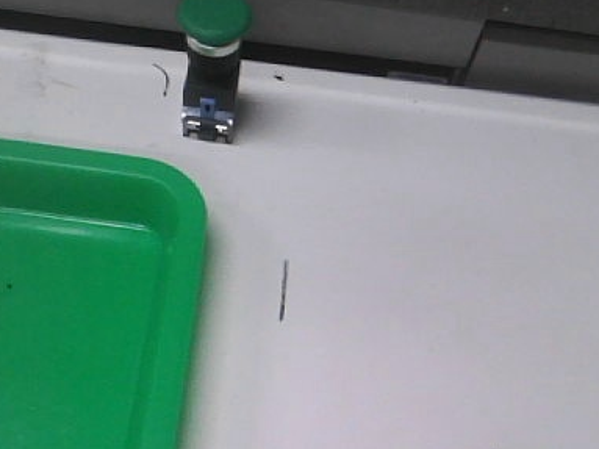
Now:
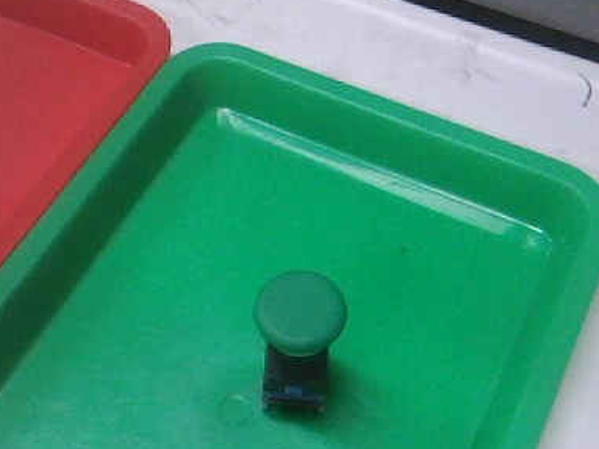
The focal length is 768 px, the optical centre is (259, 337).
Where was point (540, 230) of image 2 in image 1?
[145, 229]
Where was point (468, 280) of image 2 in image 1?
[85, 299]
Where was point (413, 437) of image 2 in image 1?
out of view
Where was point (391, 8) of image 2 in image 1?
out of view
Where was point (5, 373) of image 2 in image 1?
out of view
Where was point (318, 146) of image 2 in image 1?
out of view
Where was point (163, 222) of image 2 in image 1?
out of view
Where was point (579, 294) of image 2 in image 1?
[186, 285]
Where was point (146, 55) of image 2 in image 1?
out of view
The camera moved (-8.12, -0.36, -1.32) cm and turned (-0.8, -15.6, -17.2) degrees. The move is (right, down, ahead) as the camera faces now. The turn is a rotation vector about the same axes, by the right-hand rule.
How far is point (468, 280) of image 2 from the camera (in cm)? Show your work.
In image 1: (85, 299)
Lens distortion: small
With the camera's turn undone = (85, 299) rotated by (0.8, 15.6, 17.2) degrees = (314, 271)
Disparity in x = 314 - 468 = -154 px
Pixels from centre = 314 - 259 = 55 px
Depth = (focal length * move right - pixels from centre * move ahead) / disparity = (768 * (-8.12) - 55 * (-1.32)) / (-154) = (-6236.16 - (-72.6)) / (-154) = -6163.56 / (-154) = 40.0 cm
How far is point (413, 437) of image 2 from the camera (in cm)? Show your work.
In image 1: out of view, so can't triangulate
Depth: about 36.4 cm
